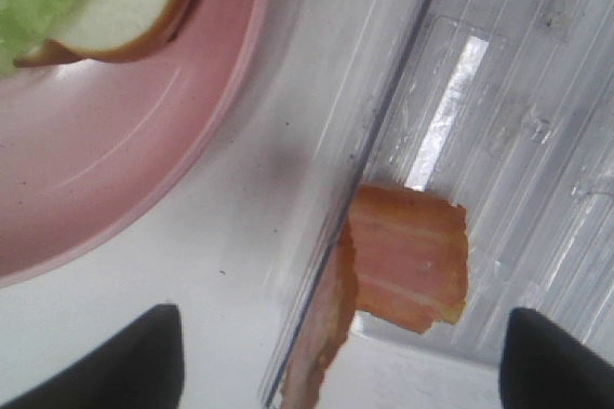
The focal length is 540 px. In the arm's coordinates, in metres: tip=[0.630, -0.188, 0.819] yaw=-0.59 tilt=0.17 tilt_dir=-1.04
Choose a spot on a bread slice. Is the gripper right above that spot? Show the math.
Bread slice: pixel (133, 14)
Where the gripper would land: (312, 213)
Error right in the image ≈ -0.045 m
Error up in the image ≈ 0.064 m
Image right, in the arm's axes = (cos(yaw), sin(yaw)) = (cos(-0.59), sin(-0.59)) = (0.831, -0.556)
Image up, in the arm's axes = (-sin(yaw), cos(yaw)) = (0.556, 0.831)
Move = error right × image right + error up × image up = -0.045 × (0.831, -0.556) + 0.064 × (0.556, 0.831) = (-0.002, 0.078) m
New position = tip + move = (0.630, -0.188) + (-0.002, 0.078) = (0.628, -0.110) m
Length of the move = √((-0.002)² + 0.078²) = 0.078 m
Lined up (within 0.02 m)? 0.078 ≥ 0.02, so no
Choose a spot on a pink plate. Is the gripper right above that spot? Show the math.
Pink plate: pixel (99, 138)
Where the gripper would land: (312, 213)
Error right in the image ≈ -0.061 m
Error up in the image ≈ 0.029 m
Image right, in the arm's axes = (cos(yaw), sin(yaw)) = (cos(-0.59), sin(-0.59)) = (0.831, -0.556)
Image up, in the arm's axes = (-sin(yaw), cos(yaw)) = (0.556, 0.831)
Move = error right × image right + error up × image up = -0.061 × (0.831, -0.556) + 0.029 × (0.556, 0.831) = (-0.035, 0.058) m
New position = tip + move = (0.630, -0.188) + (-0.035, 0.058) = (0.595, -0.130) m
Length of the move = √((-0.035)² + 0.058²) = 0.068 m
Lined up (within 0.02 m)? 0.068 ≥ 0.02, so no
